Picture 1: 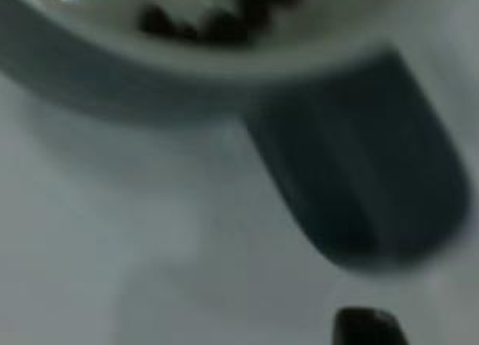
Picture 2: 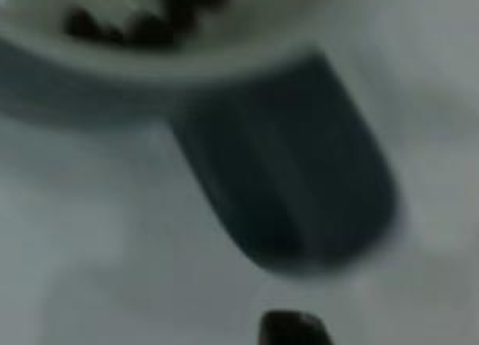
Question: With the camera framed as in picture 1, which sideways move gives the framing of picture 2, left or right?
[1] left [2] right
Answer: [2] right

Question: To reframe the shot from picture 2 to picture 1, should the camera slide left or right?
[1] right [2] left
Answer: [2] left

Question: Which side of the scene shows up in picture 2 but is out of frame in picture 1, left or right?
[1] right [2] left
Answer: [1] right

